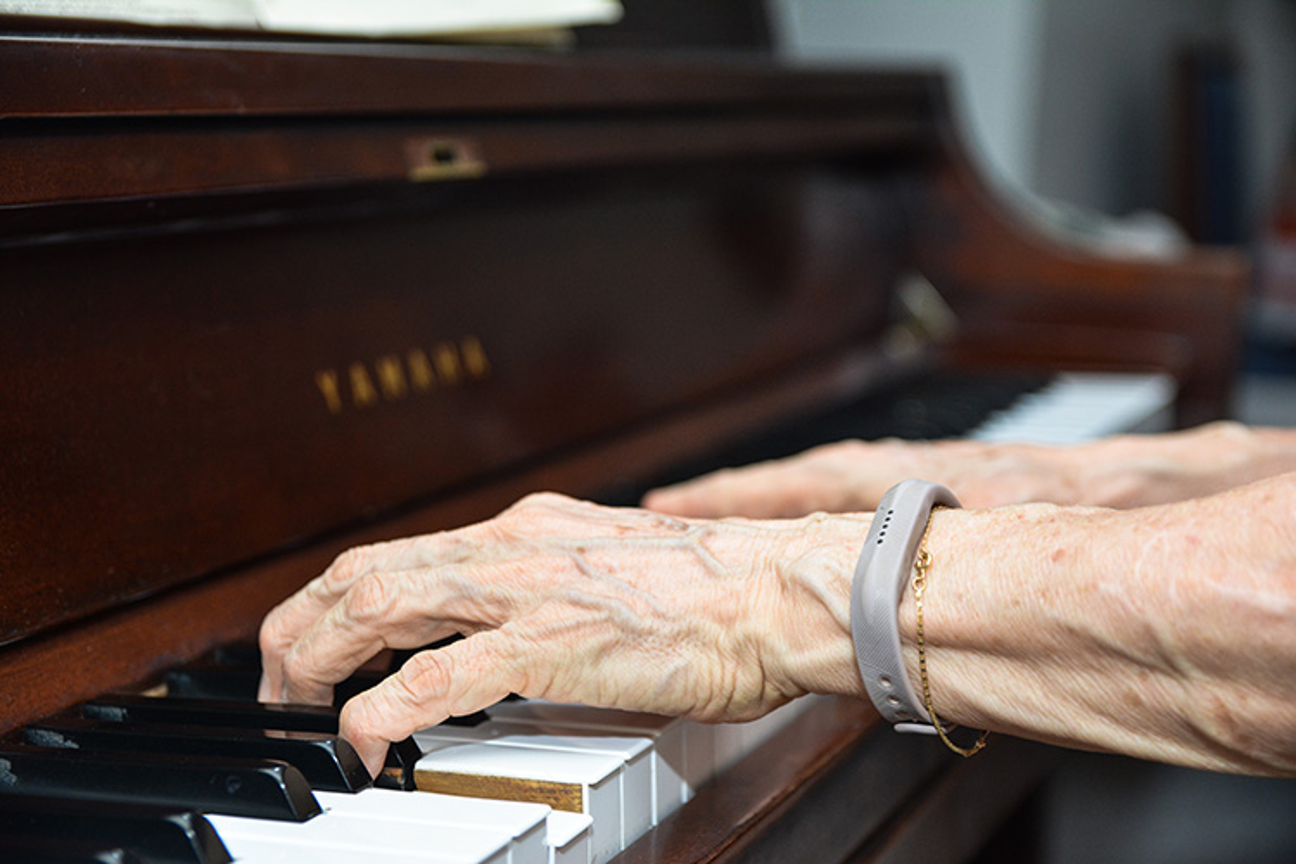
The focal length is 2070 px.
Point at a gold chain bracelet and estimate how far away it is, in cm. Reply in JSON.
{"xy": [921, 650], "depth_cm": 54.2}
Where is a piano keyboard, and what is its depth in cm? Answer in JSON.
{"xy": [1084, 410], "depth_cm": 96.3}
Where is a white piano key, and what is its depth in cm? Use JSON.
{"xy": [574, 745], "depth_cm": 53.4}
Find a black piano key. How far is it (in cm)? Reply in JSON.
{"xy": [213, 742], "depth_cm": 51.7}
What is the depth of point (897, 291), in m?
1.141
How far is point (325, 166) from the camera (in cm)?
63.2
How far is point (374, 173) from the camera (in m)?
0.649
